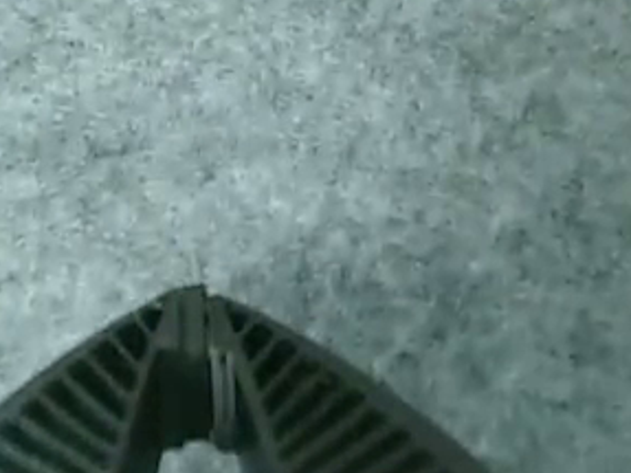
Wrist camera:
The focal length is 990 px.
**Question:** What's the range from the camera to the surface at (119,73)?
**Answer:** Around 6.7 inches.

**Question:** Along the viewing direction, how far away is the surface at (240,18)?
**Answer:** Around 6.9 inches.

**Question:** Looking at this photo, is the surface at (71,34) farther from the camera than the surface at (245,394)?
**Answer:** Yes.

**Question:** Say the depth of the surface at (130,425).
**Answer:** Around 3.9 inches.

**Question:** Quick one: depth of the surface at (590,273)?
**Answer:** Around 6.7 inches.

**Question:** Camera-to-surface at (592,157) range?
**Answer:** Around 6.9 inches.

